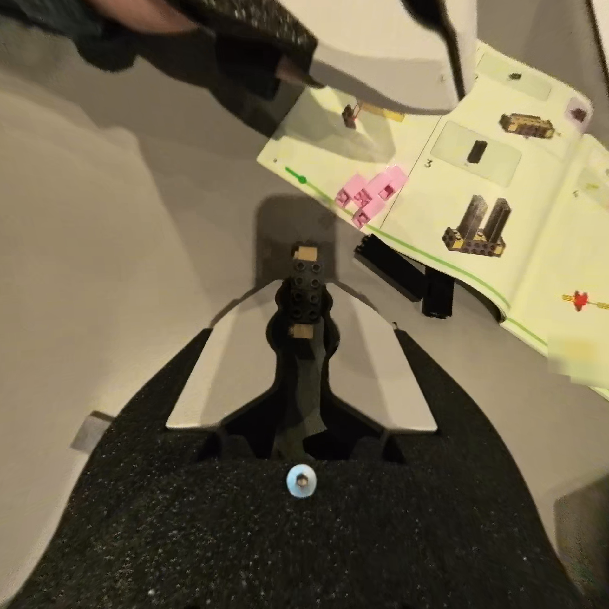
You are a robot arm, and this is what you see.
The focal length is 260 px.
Prompt: Checking: how far is the spot at (349, 63) from my camera right now?
Response: about 79 millimeters

Prompt: How far away from the viewer does the spot at (242, 380) sit?
Response: about 75 millimeters

Prompt: Is the spot at (249, 326) less than 200 millimeters away from where the picture was taken? Write 1 for yes and 0 for no.
Response: 1

Prompt: How much larger is the depth of the spot at (401, 97) than that of the spot at (409, 428)?
Response: about 26 millimeters

